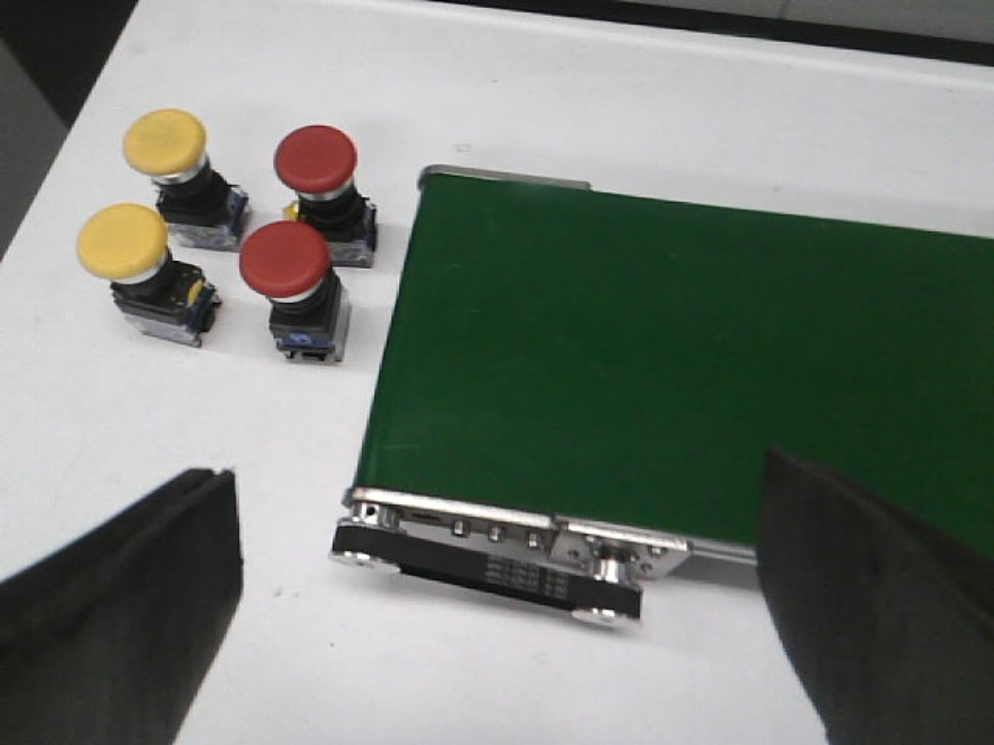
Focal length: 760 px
range to the red button at <316, 155> from gripper tips: 28 centimeters
